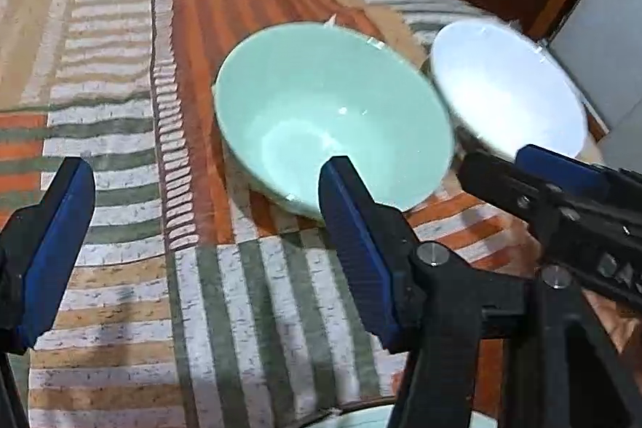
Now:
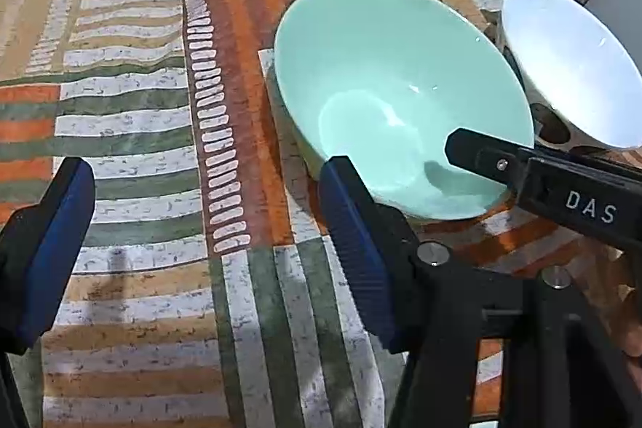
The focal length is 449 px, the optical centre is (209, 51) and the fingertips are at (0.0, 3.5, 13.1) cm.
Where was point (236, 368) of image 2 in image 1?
[185, 343]
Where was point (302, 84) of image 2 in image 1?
[245, 113]
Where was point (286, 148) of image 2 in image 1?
[232, 166]
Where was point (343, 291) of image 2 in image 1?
[278, 284]
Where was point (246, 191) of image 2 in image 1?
[196, 200]
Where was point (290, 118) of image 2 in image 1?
[229, 141]
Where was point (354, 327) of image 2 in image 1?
[290, 315]
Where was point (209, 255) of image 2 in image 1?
[165, 251]
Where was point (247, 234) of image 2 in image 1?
[196, 235]
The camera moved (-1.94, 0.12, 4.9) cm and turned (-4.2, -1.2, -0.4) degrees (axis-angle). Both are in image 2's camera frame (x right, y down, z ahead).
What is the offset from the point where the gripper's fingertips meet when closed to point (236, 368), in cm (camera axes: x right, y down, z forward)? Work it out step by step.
Match in image 1: (185, 343)
Lens distortion: too large to triangulate
Estimated depth ≈ 14.9 cm
Right of the camera ≈ 1.1 cm
Down from the camera ≈ 12.9 cm
From the fingertips = (right, down, depth) - fingertips = (1.1, 12.9, 14.9) - (0.0, 3.5, 13.1) = (1.1, 9.4, 1.8) cm
Between the fingers? no
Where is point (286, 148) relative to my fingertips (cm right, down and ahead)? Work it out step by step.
Match in image 1: (232, 166)
Lens distortion: small
With the camera's turn undone = (232, 166) rotated by (4.2, 1.2, 0.4) degrees = (240, 132)
Disparity in x = 240 - 286 = -46 px
Pixels from centre = 240 - 209 = 31 px
Depth = (focal length × move right - pixels from centre × move ahead) / disparity = (449 × (-1.94) - 31 × 4.9) / (-46) = (-871.06 - 151.9) / (-46) = -1022.96 / (-46) = 22.2 cm
Right of the camera ≈ 3.9 cm
Down from the camera ≈ 5.0 cm
From the fingertips = (right, down, depth) - fingertips = (3.9, 5.0, 22.2) - (0.0, 3.5, 13.1) = (3.9, 1.5, 9.1) cm
Between the fingers? no
